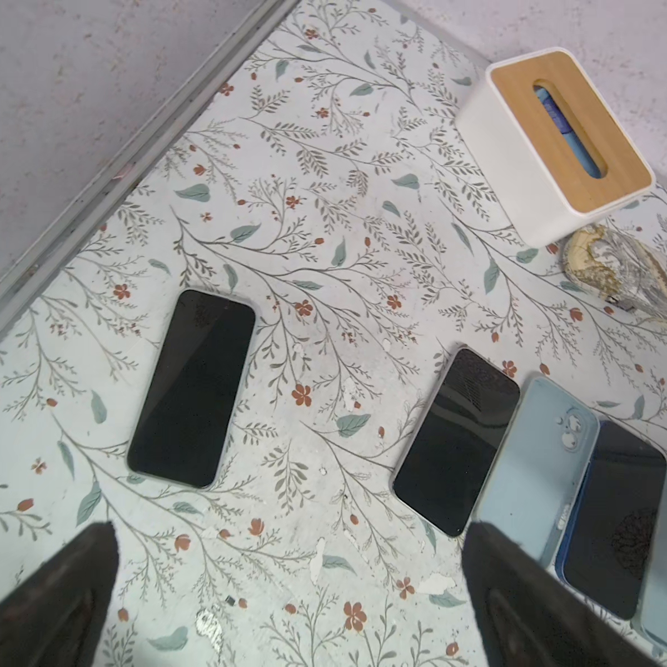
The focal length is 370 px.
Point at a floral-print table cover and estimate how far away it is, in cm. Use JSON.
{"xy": [319, 202], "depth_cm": 37.9}
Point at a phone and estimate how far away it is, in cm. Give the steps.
Pixel: (186, 413)
Endpoints: (153, 377), (236, 400)
Size in pixels = √((236 - 153)² + (400 - 377)²) = 86 px
Real size ≈ 6.8 cm
Depth = focal length × real size / size in pixels = 370 × 6.8 / 86 = 29.3 cm
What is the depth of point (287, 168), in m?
0.38
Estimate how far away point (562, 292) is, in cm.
39.2
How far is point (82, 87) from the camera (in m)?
0.35
